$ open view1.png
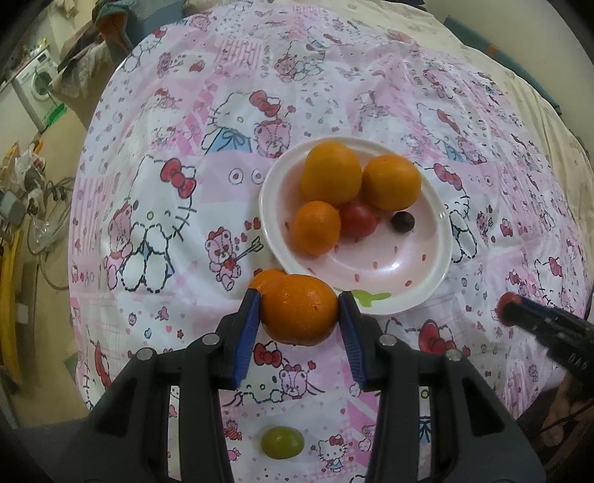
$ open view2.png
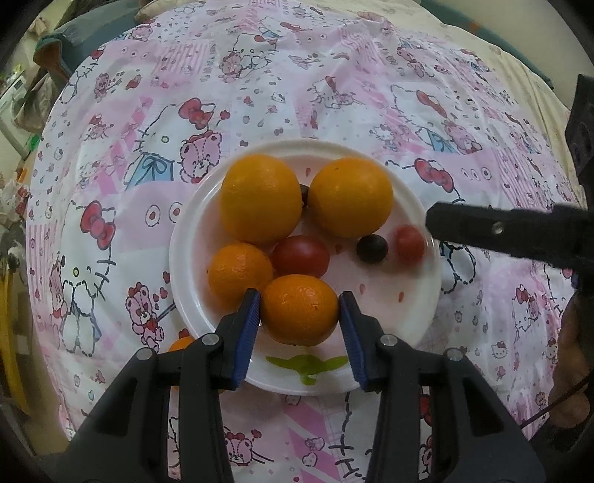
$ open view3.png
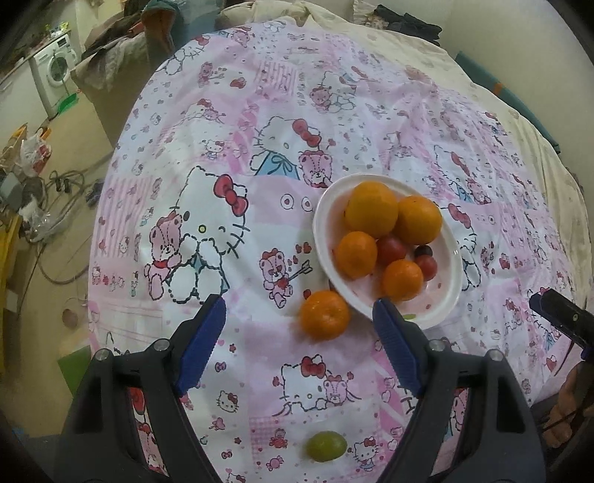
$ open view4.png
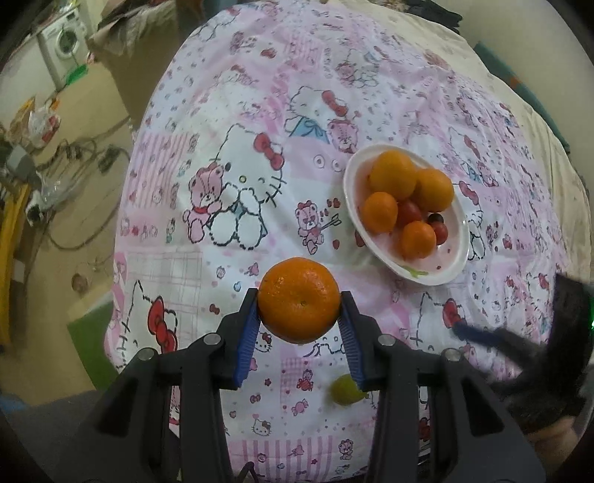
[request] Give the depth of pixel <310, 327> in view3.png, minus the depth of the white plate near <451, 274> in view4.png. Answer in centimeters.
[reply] -4.9 cm
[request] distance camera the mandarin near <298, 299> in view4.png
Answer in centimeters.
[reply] 10.0 cm
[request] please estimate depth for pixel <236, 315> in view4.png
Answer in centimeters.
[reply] 9.3 cm
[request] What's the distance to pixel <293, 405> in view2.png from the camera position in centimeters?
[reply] 12.7 cm
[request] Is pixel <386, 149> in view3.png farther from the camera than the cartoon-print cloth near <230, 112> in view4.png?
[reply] Yep
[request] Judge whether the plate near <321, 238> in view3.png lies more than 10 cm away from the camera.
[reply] Yep
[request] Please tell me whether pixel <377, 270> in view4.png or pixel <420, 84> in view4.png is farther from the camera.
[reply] Pixel <420, 84> in view4.png
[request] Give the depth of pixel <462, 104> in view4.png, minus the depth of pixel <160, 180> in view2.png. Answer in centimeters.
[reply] 20.1 cm
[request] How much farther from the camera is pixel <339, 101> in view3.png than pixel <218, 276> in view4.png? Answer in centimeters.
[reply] 18.1 cm
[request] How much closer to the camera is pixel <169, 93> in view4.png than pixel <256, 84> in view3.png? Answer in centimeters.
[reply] 9.3 cm
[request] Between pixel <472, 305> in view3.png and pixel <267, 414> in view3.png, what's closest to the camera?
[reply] Pixel <267, 414> in view3.png
